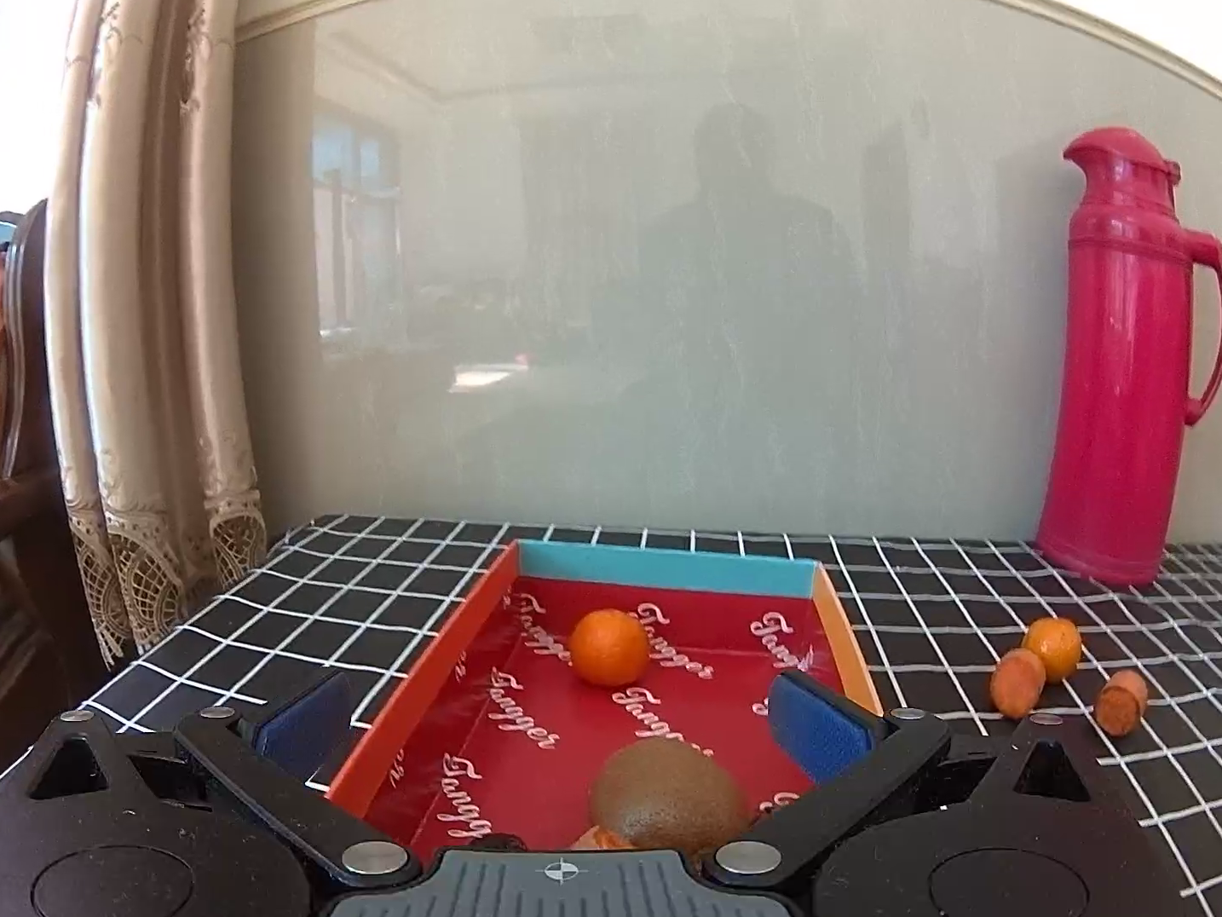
The distance between the lens and the brown kiwi at (659, 795) is 18.5 cm.
The distance between the lens and the black checked cloth at (356, 595) is 42.1 cm.
The distance between the lens and the whole orange at (607, 645) is 30.3 cm.
The width of the whole orange at (607, 645) is 3.9 cm.
A straight line from the whole orange at (607, 645) to the brown kiwi at (659, 795) would be 12.1 cm long.
